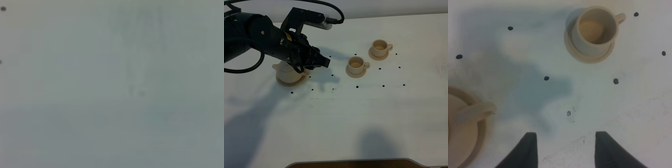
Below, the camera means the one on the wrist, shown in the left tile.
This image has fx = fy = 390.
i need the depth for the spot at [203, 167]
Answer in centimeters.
32
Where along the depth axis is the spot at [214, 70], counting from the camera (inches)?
15
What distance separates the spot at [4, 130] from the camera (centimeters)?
35
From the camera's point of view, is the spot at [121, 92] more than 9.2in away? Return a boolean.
True
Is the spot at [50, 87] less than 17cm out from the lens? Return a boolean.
False
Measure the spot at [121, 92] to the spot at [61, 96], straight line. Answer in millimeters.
56
